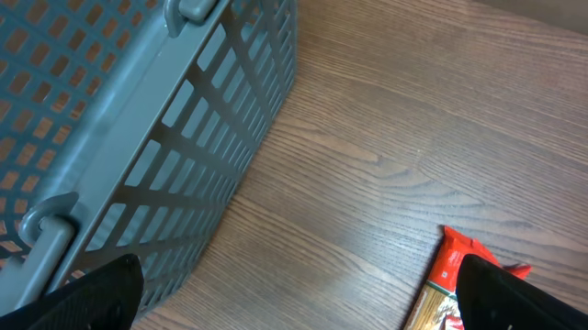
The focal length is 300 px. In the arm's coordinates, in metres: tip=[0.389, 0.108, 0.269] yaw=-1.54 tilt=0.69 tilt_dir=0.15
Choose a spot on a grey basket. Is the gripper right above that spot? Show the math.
Grey basket: pixel (143, 95)
Going straight down, the gripper lands at: (315, 244)
Error right in the picture ≈ -0.072 m
Error up in the picture ≈ 0.073 m
Picture right, in the arm's axes = (cos(yaw), sin(yaw)) = (cos(-1.54), sin(-1.54)) = (0.031, -1.000)
Picture up, in the arm's axes = (-sin(yaw), cos(yaw)) = (1.000, 0.031)
Move = error right × picture right + error up × picture up = -0.072 × (0.031, -1.000) + 0.073 × (1.000, 0.031) = (0.071, 0.074) m
New position = tip + move = (0.389, 0.108) + (0.071, 0.074) = (0.460, 0.182) m
Length of the move = √(0.071² + 0.074²) = 0.103 m
Lined up (within 0.02 m)? 0.103 ≥ 0.02, so no
